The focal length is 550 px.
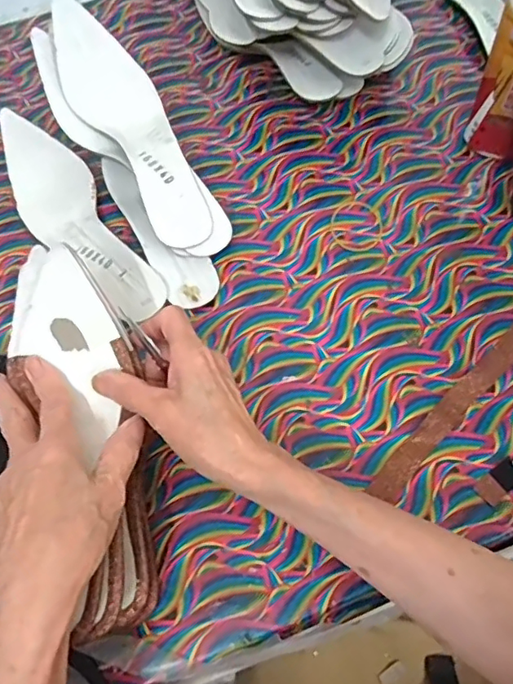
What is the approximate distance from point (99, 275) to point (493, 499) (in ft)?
1.28

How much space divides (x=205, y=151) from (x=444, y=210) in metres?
0.26

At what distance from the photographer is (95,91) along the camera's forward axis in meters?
0.54

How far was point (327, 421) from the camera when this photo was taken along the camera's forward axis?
1.498ft

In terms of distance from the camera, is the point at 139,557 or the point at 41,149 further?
the point at 41,149

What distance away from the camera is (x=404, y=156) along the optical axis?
0.58 m

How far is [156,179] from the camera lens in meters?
0.53

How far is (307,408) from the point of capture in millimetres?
462

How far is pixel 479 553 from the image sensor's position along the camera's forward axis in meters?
0.32

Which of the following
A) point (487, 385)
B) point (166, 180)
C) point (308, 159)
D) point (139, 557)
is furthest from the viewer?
point (308, 159)

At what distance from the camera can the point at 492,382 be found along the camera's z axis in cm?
46.4

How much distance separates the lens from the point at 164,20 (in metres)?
0.72

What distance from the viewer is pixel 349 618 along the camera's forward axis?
17.71 inches

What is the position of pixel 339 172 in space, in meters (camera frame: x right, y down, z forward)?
(0.087, -0.175, 0.581)

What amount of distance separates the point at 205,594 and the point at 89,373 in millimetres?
184

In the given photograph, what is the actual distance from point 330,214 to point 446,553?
0.35m

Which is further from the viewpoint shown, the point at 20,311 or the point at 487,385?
the point at 487,385

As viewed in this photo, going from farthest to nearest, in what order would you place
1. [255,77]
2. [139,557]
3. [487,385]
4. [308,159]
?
1. [255,77]
2. [308,159]
3. [487,385]
4. [139,557]

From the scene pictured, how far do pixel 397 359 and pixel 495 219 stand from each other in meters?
0.19

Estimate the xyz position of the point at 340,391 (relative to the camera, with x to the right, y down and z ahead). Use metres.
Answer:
(0.072, 0.043, 0.467)

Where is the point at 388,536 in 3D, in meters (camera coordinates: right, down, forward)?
(0.082, 0.121, 0.331)

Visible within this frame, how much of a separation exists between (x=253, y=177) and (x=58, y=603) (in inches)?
17.38

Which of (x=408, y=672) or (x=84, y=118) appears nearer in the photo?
(x=408, y=672)
